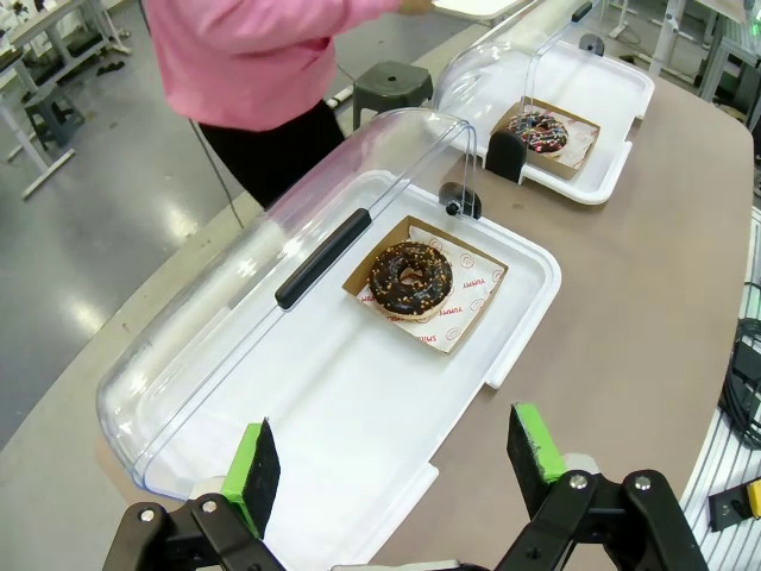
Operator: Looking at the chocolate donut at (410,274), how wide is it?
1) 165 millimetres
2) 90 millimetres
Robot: 2) 90 millimetres
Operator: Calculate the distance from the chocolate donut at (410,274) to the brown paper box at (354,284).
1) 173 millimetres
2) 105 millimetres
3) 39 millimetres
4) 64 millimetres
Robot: 4) 64 millimetres
